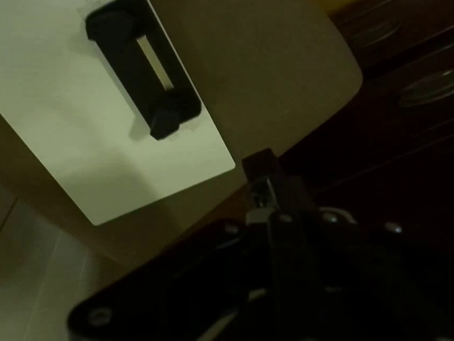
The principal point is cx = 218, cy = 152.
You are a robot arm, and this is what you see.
Estimate the camera-relative 3D coordinates of the black handle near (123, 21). Units: centimetres. Axes: x right, y down, z forward.

(-8.6, -11.8, 34.8)

